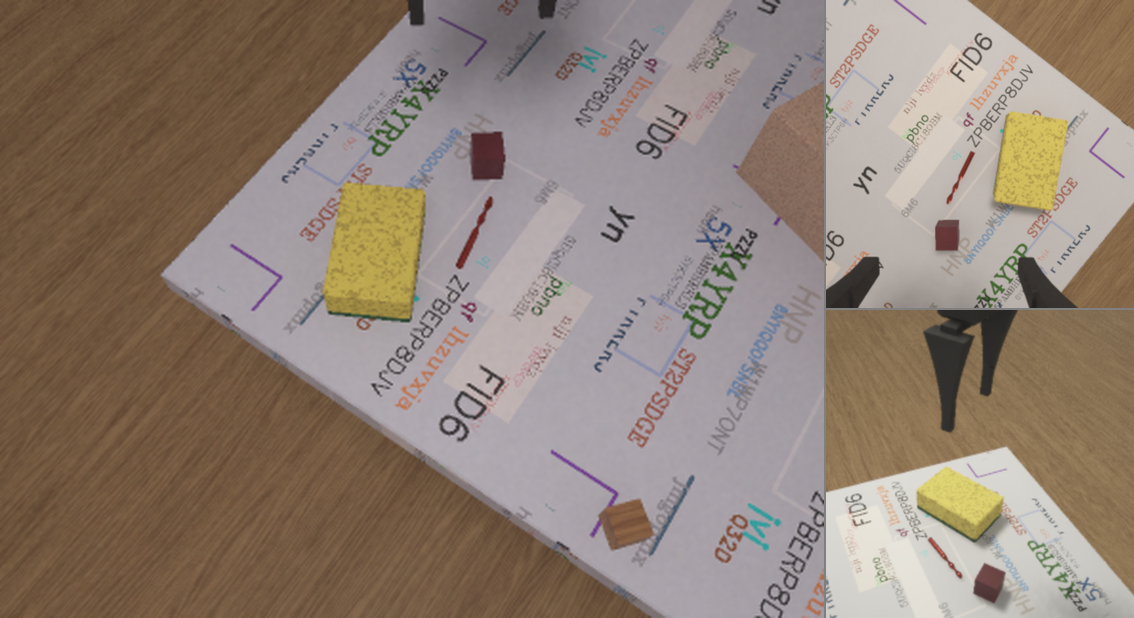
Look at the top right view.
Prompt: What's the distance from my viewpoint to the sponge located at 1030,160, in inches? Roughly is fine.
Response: About 14 inches

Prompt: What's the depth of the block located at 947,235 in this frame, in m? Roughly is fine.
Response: About 0.36 metres

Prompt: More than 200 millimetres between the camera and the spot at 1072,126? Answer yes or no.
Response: Yes

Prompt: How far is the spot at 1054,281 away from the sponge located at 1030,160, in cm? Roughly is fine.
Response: About 17 centimetres

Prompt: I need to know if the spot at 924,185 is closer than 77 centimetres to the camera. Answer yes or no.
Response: Yes

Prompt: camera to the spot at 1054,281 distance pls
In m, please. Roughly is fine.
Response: About 0.39 metres

